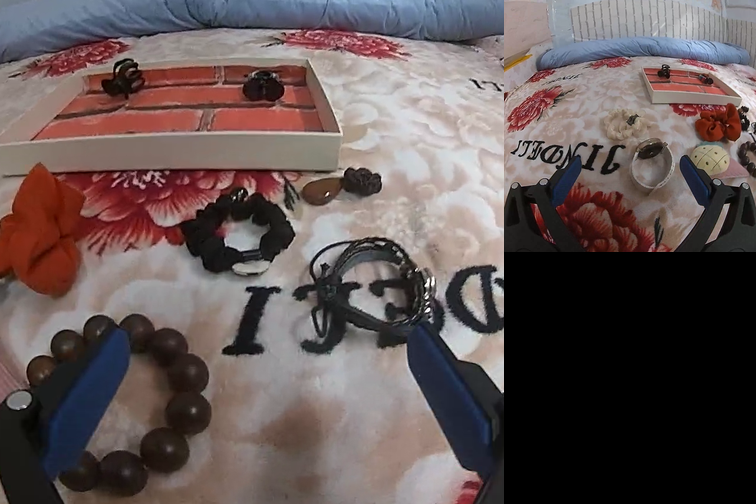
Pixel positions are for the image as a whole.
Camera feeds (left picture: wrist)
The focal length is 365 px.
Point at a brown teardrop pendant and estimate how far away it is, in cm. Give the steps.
Location: (322, 192)
Opposite edges: (300, 195), (342, 188)
Apparent size = sqrt((342 - 300)^2 + (195 - 188)^2) = 43 px
Physical size: about 3.3 cm
Distance from the camera = focal length * physical size / apparent size = 365 * 3.3 / 43 = 28.0 cm
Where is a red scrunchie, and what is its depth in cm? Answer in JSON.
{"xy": [42, 235], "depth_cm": 16.0}
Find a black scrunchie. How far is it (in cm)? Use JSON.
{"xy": [239, 232], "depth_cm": 23.8}
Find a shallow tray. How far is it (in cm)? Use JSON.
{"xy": [171, 156], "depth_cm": 28.3}
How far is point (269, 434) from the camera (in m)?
0.13
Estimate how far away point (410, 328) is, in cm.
16.6
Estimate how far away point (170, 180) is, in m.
0.29
